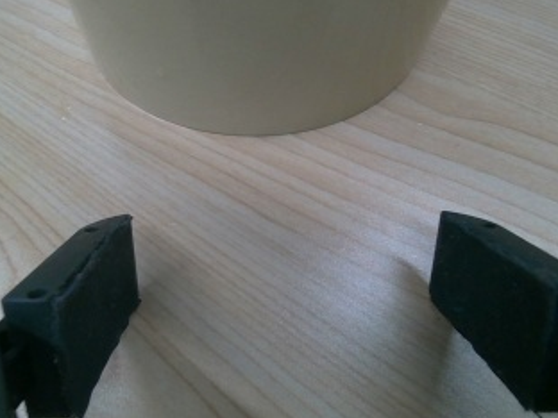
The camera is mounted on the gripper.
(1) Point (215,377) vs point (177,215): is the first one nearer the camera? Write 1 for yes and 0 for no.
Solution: 1
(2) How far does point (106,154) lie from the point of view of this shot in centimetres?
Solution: Approx. 12.0 centimetres
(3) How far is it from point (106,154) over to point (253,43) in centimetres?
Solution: Approx. 6.0 centimetres
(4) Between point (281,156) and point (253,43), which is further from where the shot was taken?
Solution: Point (281,156)
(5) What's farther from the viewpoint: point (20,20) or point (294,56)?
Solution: Point (20,20)
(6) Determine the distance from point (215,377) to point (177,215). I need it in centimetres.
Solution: Approx. 4.5 centimetres
